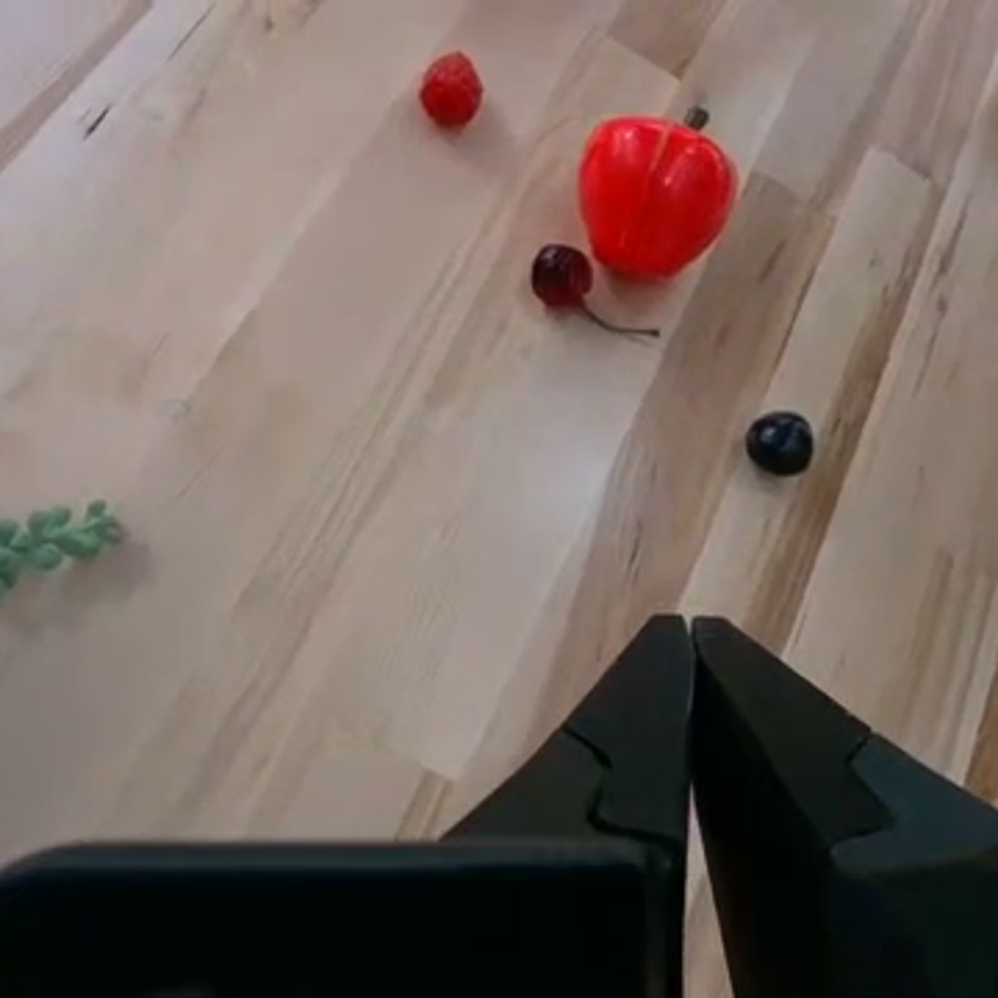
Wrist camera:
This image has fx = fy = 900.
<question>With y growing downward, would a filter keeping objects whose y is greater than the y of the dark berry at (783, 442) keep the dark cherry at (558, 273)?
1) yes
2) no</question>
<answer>2)</answer>
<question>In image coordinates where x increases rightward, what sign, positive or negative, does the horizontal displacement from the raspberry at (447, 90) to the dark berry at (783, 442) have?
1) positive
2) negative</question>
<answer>1)</answer>
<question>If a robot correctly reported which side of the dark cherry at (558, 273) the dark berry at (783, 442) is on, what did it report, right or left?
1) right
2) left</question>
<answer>1)</answer>
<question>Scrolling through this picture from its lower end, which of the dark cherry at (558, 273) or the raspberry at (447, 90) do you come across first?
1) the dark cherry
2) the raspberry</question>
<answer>1)</answer>
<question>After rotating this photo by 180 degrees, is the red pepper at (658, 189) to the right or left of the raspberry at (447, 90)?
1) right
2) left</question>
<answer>2)</answer>
